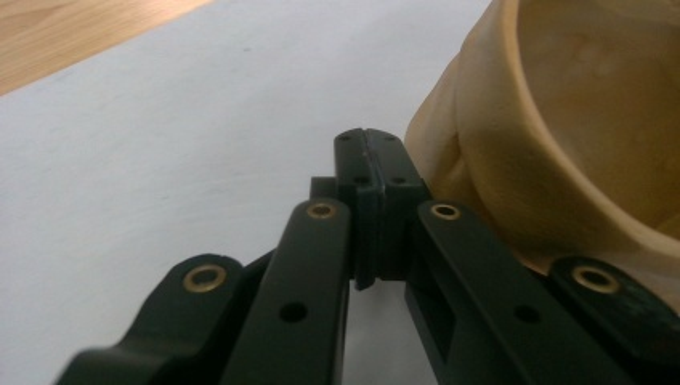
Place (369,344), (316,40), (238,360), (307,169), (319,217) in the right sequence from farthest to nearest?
(316,40)
(307,169)
(369,344)
(319,217)
(238,360)

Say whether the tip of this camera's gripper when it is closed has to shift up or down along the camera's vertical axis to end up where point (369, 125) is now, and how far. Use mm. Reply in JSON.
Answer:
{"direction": "up", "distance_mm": 22}

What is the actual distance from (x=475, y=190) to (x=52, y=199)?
0.447 ft

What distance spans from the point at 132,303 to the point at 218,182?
4.7 centimetres

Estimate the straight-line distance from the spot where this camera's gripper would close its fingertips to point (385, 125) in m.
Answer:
0.039

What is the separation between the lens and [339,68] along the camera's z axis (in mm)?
147

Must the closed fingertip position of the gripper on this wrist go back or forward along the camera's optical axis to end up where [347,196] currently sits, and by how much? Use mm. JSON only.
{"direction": "back", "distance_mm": 21}

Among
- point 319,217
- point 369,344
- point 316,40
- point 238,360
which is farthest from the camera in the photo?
point 316,40

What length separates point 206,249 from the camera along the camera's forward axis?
0.380 ft

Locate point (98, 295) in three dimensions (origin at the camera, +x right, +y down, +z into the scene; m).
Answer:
(-0.076, 0.032, 0.108)

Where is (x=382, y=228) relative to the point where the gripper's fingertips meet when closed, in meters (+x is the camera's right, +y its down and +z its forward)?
(0.006, 0.014, -0.021)

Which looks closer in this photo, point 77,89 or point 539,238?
point 539,238

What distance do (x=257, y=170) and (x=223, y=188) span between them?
1.3cm

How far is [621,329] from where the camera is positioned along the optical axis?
54mm

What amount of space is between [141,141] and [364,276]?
0.320ft

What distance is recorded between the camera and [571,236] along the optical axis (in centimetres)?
7.4

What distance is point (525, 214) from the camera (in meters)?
0.077

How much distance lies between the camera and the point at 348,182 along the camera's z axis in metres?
0.087

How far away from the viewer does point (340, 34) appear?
0.153 meters

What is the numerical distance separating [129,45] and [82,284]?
0.097 metres

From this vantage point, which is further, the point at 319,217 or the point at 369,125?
the point at 369,125

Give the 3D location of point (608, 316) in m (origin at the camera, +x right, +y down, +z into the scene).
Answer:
(0.044, 0.020, 0.056)

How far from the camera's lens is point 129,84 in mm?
137

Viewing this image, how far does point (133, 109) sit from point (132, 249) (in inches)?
2.17

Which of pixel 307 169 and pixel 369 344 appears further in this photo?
pixel 307 169

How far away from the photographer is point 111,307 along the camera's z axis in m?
0.107

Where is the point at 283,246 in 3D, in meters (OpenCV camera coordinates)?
(-0.011, 0.010, 0.069)
